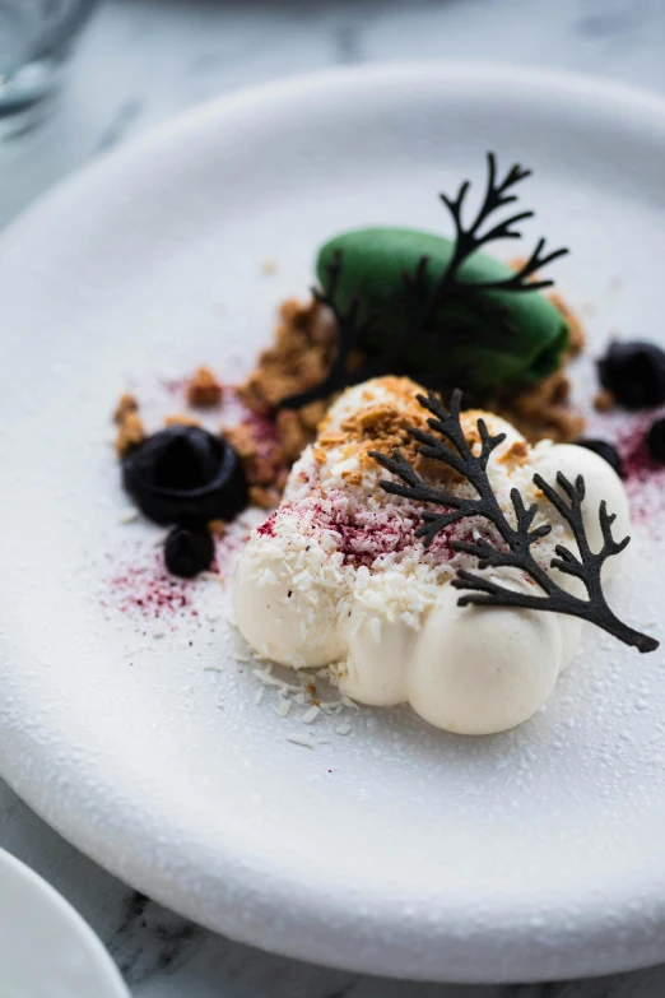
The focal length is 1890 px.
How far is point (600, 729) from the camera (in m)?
0.35
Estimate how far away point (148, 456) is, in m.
0.39
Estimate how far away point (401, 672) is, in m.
0.35
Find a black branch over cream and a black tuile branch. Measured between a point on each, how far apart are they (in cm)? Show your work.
Black branch over cream: pixel (507, 532), depth: about 34.5 cm
Black tuile branch: pixel (442, 289), depth: about 41.1 cm
Offset across the image: about 5.2 cm
Depth offset = 41.1 - 34.5 = 6.6 cm
Distance = sqrt(offset across the image^2 + depth offset^2) = sqrt(5.2^2 + 6.6^2) = 8.4 cm
